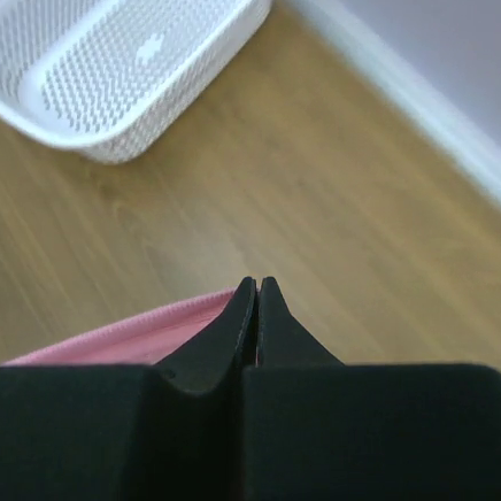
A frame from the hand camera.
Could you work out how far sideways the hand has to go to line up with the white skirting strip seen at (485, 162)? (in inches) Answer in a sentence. I need to move sideways to line up with the white skirting strip seen at (485, 162), and the move is 9.1in to the right.
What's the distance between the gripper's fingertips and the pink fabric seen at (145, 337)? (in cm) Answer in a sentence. From the end effector fingertips to the pink fabric seen at (145, 337) it is 32.4cm.
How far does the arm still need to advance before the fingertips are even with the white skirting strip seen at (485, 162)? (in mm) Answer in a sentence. The gripper's remaining advance to be level with the white skirting strip seen at (485, 162) is 284mm.
